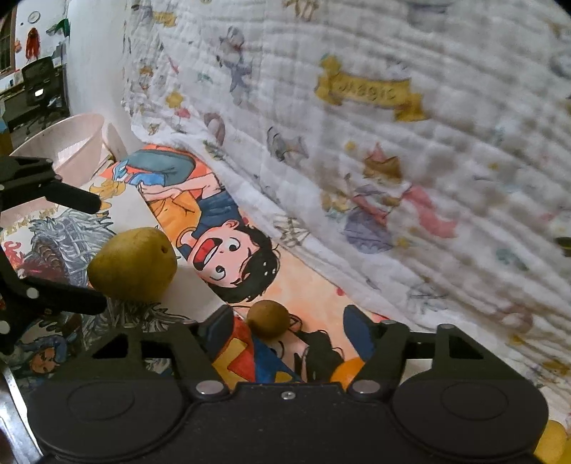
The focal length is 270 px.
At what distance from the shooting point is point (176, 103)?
0.997 ft

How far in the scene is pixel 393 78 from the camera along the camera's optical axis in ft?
0.389

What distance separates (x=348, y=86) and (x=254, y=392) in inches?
6.33

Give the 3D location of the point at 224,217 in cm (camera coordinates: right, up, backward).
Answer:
(-6.1, 2.8, -24.8)

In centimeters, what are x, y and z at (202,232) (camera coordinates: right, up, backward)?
(-7.9, 1.2, -23.6)

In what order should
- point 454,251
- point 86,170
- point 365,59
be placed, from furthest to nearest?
point 86,170 → point 454,251 → point 365,59

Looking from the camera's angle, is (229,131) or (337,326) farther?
(229,131)

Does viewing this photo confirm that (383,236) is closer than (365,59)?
No

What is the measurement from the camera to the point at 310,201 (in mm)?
204

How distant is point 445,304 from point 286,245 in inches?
5.44

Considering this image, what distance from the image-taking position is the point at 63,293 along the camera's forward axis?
0.104 metres

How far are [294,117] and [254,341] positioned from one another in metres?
0.157

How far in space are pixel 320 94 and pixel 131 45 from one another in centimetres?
40.9

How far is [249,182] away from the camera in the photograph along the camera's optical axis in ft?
0.803

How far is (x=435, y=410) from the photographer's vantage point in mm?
41

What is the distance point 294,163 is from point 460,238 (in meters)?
0.130

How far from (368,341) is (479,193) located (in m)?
0.102

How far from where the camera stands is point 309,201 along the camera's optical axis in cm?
20.5

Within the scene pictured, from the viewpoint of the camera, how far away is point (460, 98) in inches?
3.97

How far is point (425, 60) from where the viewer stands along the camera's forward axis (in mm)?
101

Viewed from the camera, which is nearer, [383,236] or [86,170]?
[383,236]

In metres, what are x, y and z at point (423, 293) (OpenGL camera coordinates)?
(0.101, -0.035, -0.181)

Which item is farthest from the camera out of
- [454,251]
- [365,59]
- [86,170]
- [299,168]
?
[86,170]
